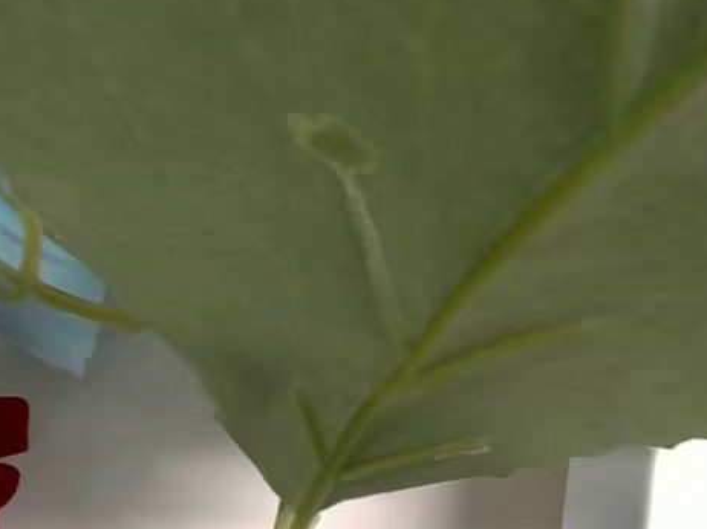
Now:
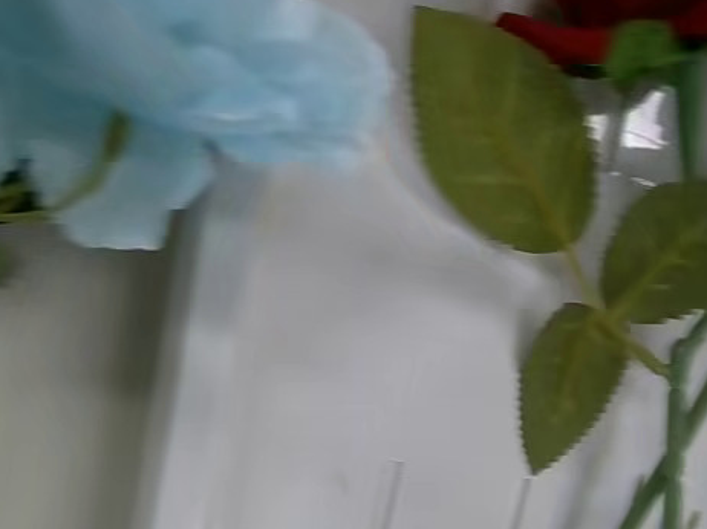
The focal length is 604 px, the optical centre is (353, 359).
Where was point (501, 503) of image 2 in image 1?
out of view
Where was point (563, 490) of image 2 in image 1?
out of view
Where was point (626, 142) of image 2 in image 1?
out of view
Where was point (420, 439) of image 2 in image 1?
out of view
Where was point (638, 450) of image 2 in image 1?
out of view
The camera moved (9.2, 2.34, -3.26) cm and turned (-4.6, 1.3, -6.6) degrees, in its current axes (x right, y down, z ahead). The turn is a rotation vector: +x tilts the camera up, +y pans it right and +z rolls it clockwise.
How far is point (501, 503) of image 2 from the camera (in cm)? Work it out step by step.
In image 1: out of view, so can't triangulate
Depth ≈ 21.3 cm
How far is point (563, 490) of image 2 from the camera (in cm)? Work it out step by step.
In image 1: out of view, so can't triangulate
Depth ≈ 21.7 cm
